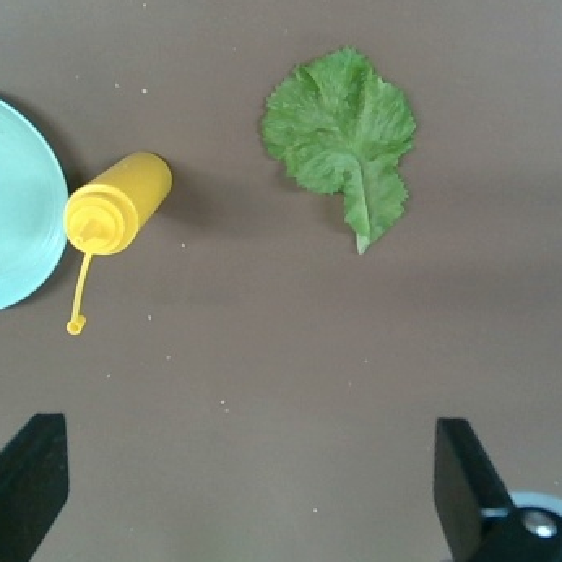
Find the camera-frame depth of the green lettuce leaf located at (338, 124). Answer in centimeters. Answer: 51.9 cm.
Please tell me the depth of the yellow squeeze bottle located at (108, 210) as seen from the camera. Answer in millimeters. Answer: The yellow squeeze bottle located at (108, 210) sits about 387 mm away.
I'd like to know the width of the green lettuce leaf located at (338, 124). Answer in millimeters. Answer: Best guess: 143 mm.
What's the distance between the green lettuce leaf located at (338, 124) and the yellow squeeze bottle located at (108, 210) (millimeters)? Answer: Around 212 mm, point to point.
